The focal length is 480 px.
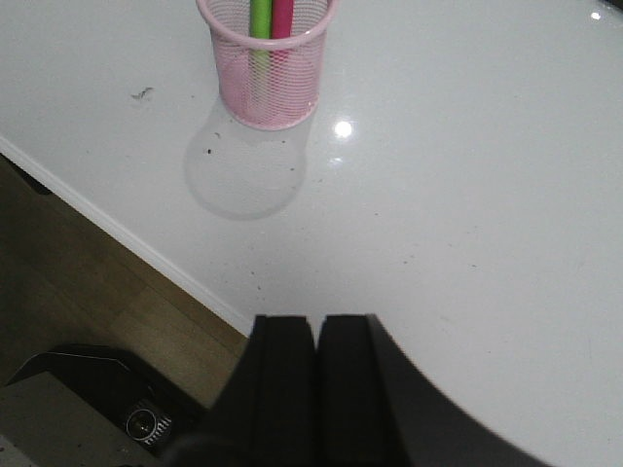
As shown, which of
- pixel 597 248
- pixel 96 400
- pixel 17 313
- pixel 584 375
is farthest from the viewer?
pixel 17 313

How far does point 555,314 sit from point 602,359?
0.040m

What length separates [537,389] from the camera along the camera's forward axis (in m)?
0.318

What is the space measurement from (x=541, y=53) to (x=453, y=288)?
23.3 centimetres

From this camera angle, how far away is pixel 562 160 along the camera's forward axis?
384 millimetres

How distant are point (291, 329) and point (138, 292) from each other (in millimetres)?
1085

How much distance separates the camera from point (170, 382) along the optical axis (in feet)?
3.409

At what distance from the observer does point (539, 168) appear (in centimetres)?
38.0

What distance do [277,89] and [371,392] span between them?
27.8 cm

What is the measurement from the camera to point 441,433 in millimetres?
73

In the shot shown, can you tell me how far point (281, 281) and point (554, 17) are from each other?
346 mm

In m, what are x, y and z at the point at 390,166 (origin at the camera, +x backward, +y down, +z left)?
(-0.374, -0.043, -0.064)

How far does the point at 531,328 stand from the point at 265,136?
0.239 m

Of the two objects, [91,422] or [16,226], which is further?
[16,226]

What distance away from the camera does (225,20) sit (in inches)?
13.34

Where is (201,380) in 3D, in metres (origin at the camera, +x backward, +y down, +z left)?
(-1.047, 0.345, 0.233)

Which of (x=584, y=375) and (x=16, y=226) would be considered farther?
(x=16, y=226)

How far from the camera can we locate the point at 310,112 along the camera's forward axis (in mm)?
385

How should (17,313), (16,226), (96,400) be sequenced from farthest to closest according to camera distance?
(16,226)
(17,313)
(96,400)

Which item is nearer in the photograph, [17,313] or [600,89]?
[600,89]

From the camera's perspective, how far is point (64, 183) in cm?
35.4

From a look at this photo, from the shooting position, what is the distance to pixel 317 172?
36.9cm

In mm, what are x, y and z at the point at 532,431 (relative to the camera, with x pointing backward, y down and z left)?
(-309, 134, -143)
